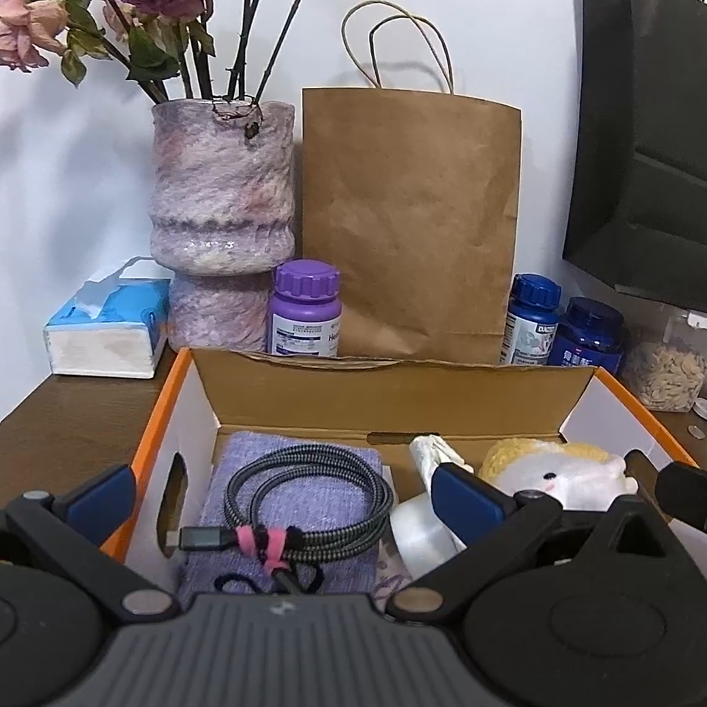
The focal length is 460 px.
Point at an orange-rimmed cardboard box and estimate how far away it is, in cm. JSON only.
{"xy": [216, 393], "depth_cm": 32.6}
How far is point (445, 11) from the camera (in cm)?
35.0
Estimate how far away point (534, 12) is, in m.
0.33
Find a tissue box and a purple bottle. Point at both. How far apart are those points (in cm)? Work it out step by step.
Tissue box: at (123, 340), depth ~ 38.9 cm
Purple bottle: at (306, 310), depth ~ 38.2 cm
Gap in the image plane ~ 16.0 cm
Depth gap = 38.9 - 38.2 = 0.7 cm
Distance = sqrt(gap in the image plane**2 + depth gap**2) = sqrt(16.0**2 + 0.7**2) = 16.0 cm
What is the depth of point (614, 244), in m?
0.33
